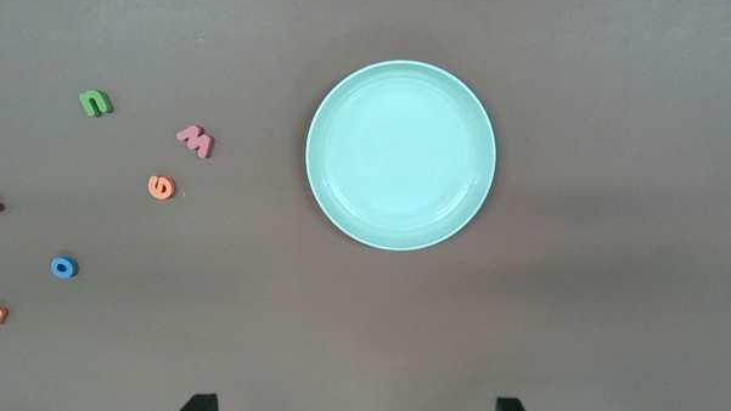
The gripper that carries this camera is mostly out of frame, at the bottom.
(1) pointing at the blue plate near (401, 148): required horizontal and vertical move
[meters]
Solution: right: 0.025 m, then up: 0.113 m
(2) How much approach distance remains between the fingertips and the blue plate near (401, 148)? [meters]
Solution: 0.360 m
